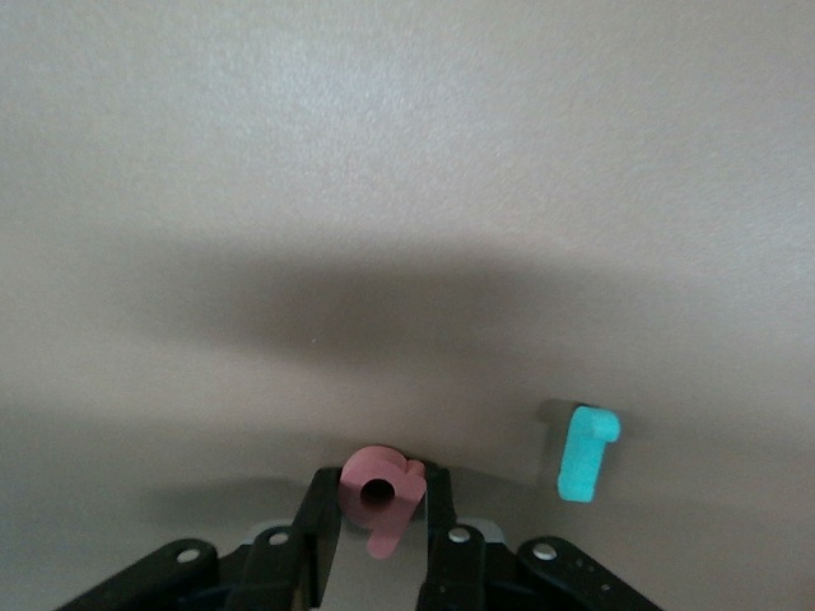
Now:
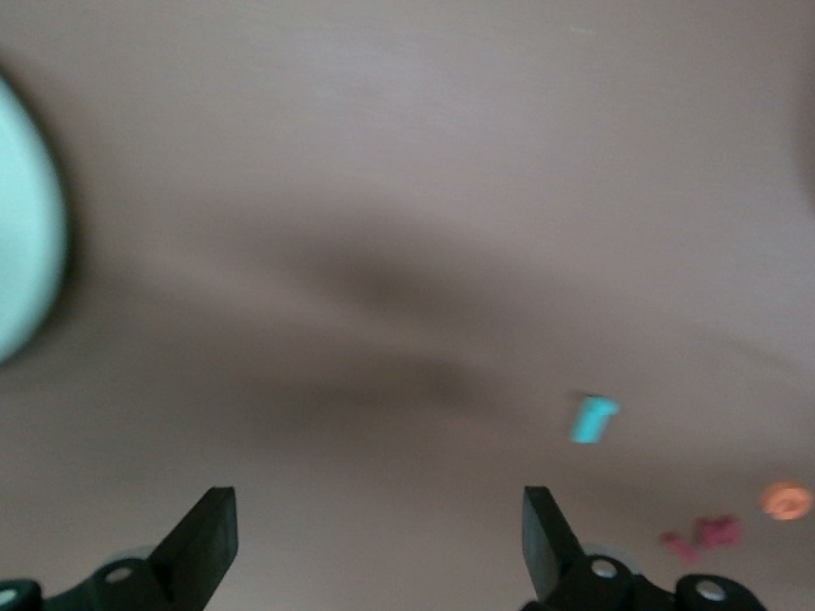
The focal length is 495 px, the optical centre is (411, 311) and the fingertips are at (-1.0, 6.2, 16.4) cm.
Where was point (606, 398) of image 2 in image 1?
[601, 410]
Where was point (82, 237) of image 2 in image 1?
out of view
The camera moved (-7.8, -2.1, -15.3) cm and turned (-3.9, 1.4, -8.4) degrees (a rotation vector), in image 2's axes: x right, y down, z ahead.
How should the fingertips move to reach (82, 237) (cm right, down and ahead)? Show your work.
Same point in image 1: out of view, so can't triangulate
Depth by eye ≈ 26.8 cm
Right of the camera ≈ -18.0 cm
Down from the camera ≈ -4.0 cm
From the fingertips = (right, down, depth) − fingertips = (-18.0, -4.0, 26.8) − (-1.0, 6.2, 16.4) = (-17.0, -10.2, 10.4) cm
If I closed now, would that point be between the fingertips? no
